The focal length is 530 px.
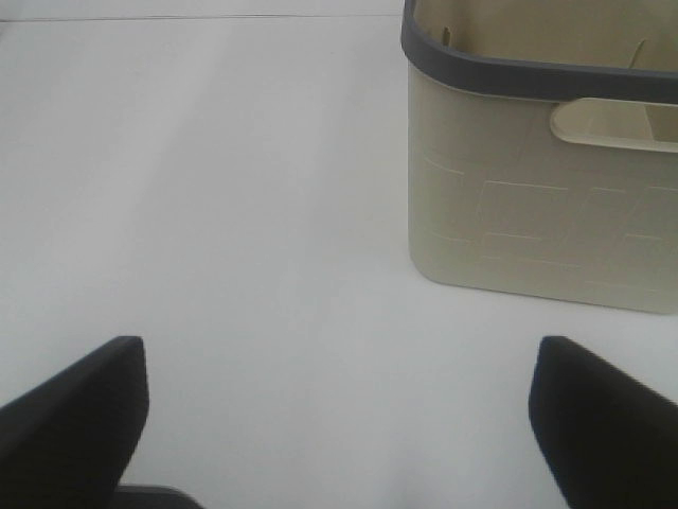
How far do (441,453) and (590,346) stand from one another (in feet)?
0.431

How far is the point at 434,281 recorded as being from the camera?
40.5 cm

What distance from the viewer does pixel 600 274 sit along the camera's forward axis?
1.160 ft

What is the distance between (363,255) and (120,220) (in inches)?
8.36

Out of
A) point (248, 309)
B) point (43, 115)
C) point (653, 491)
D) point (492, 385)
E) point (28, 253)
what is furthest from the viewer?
point (43, 115)

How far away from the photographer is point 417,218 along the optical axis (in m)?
0.363

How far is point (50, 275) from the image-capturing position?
0.424 m

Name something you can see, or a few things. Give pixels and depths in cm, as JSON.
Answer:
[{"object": "beige bin", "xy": [530, 212], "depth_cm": 31.5}]

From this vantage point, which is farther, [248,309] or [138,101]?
[138,101]

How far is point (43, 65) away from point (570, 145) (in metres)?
0.585

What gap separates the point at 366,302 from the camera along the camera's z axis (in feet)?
1.301

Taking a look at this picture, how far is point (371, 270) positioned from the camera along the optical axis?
415 mm

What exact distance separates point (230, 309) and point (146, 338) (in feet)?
0.203

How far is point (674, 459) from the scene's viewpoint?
0.075m

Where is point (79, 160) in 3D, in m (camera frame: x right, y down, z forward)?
(-0.246, -0.072, 0.506)

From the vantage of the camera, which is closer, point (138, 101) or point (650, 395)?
point (650, 395)

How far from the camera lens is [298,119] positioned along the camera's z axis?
0.533 meters

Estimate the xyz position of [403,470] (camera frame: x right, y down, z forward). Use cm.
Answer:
(3.9, 14.1, 32.3)
